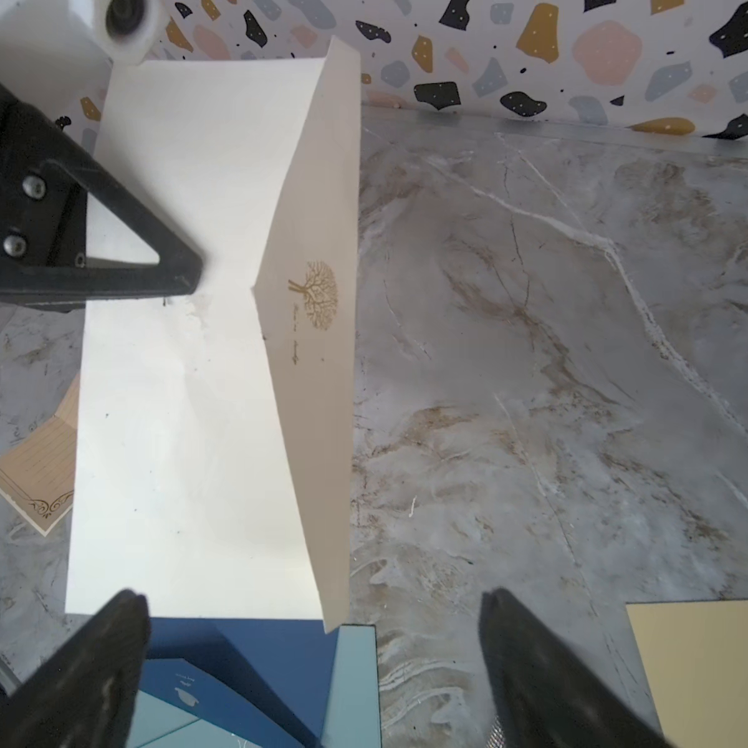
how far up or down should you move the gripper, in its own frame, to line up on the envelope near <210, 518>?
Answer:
1.3 inches down
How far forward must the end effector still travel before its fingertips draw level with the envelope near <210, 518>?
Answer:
about 2.4 inches
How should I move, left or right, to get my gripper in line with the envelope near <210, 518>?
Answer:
left
